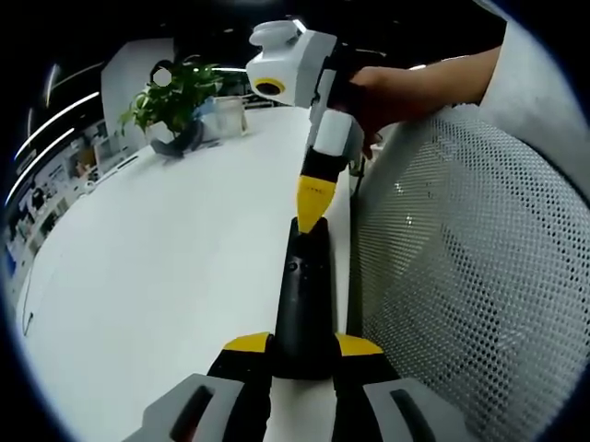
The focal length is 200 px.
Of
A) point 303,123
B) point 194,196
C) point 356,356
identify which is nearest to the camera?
point 356,356

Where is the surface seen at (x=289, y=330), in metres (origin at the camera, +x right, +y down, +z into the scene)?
(-0.009, 0.054, 0.103)

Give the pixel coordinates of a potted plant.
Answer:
(175, 97)

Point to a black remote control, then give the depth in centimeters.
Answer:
(306,293), 12.0 centimeters

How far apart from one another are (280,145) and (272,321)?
1.323 feet

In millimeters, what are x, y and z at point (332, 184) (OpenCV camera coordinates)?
(19, -36, 132)

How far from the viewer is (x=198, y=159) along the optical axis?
1.315 ft

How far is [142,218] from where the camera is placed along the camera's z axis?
234 mm

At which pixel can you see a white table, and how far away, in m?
(166, 258), 0.176 m

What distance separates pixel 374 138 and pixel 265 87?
0.387 ft

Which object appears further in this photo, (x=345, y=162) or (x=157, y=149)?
(x=157, y=149)

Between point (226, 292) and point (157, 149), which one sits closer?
point (226, 292)

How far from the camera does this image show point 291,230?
0.180 meters

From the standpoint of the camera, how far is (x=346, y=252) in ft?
0.594

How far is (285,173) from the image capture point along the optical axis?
1.009 feet

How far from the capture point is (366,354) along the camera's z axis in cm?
7.9

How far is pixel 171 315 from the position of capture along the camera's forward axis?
0.130m

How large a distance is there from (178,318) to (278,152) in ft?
1.201

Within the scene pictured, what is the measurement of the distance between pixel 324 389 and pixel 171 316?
13.5 cm

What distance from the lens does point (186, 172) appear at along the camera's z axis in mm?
346
